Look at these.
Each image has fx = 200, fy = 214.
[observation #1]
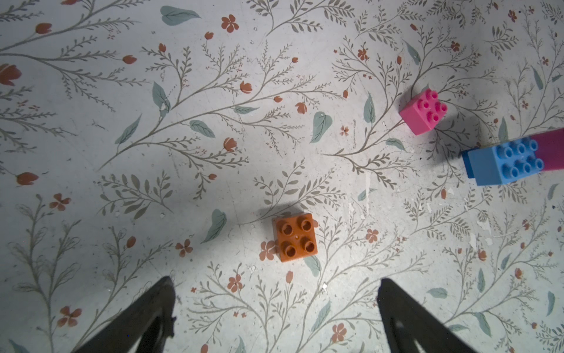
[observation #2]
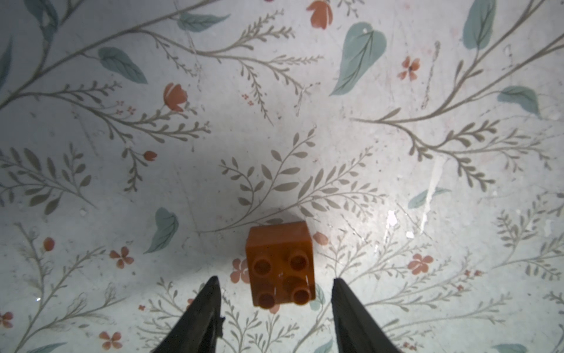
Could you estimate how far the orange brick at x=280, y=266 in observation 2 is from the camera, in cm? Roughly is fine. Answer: approx. 9 centimetres
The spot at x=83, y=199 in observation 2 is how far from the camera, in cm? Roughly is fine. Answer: approx. 10 centimetres
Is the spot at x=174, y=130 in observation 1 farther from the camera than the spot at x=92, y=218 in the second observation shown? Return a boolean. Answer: true
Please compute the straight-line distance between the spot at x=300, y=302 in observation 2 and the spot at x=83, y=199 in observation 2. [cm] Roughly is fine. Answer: approx. 12 centimetres
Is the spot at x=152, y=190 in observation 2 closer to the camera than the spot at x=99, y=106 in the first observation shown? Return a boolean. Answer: true
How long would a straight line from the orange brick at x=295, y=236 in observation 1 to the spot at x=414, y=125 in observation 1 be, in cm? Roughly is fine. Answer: approx. 17 centimetres
